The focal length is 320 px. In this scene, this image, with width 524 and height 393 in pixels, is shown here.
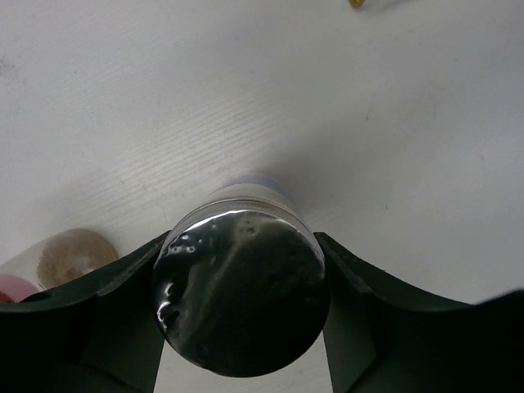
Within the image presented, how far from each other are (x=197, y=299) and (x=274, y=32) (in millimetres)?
200

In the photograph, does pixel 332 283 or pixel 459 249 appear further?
pixel 459 249

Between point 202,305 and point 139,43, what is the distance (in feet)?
0.67

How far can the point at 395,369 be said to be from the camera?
6.5 cm

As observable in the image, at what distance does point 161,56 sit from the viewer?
22.7 centimetres

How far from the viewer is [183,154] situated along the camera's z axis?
0.779 ft

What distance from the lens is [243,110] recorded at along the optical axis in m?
0.23

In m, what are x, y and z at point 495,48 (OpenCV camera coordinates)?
(0.171, -0.110, 0.228)

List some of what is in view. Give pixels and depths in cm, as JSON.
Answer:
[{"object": "pink-capped bottle", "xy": [21, 286], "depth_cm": 16.3}]

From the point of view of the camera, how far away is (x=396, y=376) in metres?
0.07

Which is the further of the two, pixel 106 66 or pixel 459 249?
pixel 459 249

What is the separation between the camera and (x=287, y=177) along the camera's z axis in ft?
0.79

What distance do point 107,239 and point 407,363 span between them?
23.5 centimetres

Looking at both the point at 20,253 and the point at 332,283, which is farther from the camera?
the point at 20,253

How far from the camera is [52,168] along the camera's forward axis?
9.37 inches

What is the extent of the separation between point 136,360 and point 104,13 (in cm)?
23.1

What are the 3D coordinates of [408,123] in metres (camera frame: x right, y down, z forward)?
(0.111, -0.058, 0.235)

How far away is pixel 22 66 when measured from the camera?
227 millimetres
